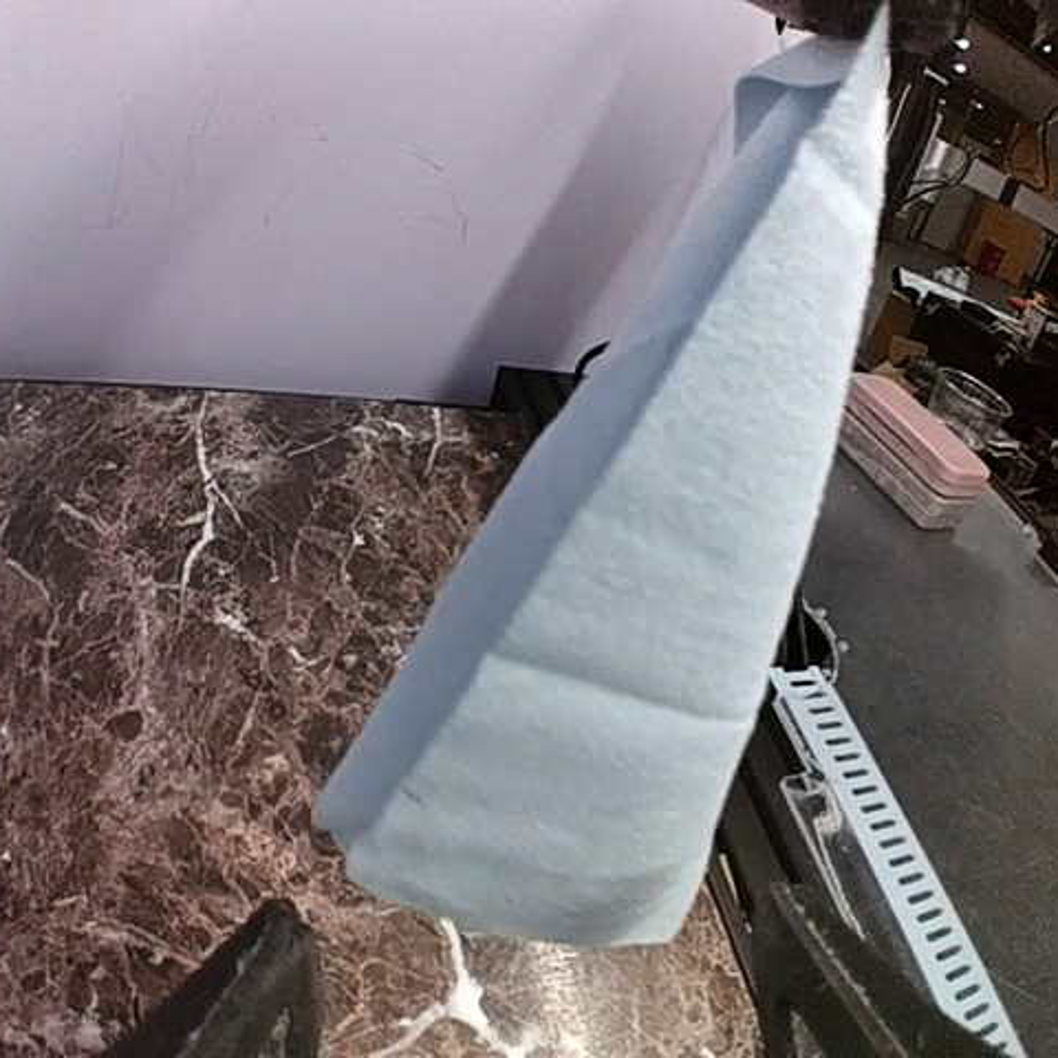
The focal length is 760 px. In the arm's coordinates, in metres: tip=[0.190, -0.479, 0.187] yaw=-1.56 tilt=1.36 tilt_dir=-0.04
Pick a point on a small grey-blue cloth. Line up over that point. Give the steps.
Small grey-blue cloth: at (532, 783)
Going straight down, the gripper lands: below the image
Offset right in the image ≈ -0.006 m
Offset up in the image ≈ 0.011 m
Image right, in the arm's axes = (cos(yaw), sin(yaw)) = (cos(-1.56), sin(-1.56)) = (0.011, -1.000)
Image up, in the arm's axes = (-sin(yaw), cos(yaw)) = (1.000, 0.011)
Move = offset right × image right + offset up × image up = -0.006 × (0.011, -1.000) + 0.011 × (1.000, 0.011) = (0.011, 0.006) m
Goal = tip + move = (0.190, -0.479) + (0.011, 0.006) = (0.201, -0.473) m
Distance to move = √(0.011² + 0.006²) = 0.013 m
Lined up already (within 0.02 m)? 0.013 < 0.02, so yes
